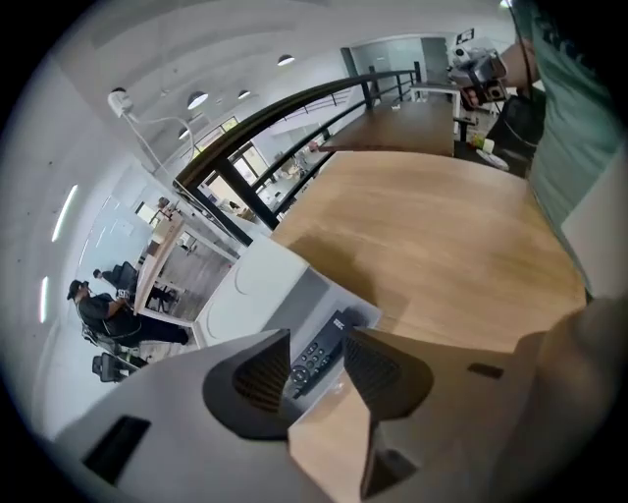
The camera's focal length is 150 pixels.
the remote located at (321, 355) distance from viewpoint	7.6 in
farther of the surface at (329, 193) and the surface at (286, 203)	The surface at (286, 203)
depth margin the surface at (199, 263) over the surface at (362, 248)	75.1 in
the surface at (291, 298) z distance from camera	8.6 in
measured depth of the surface at (276, 279)	8.7 in
Euclidean distance the remote located at (321, 355) to the surface at (286, 203)	29.0 in
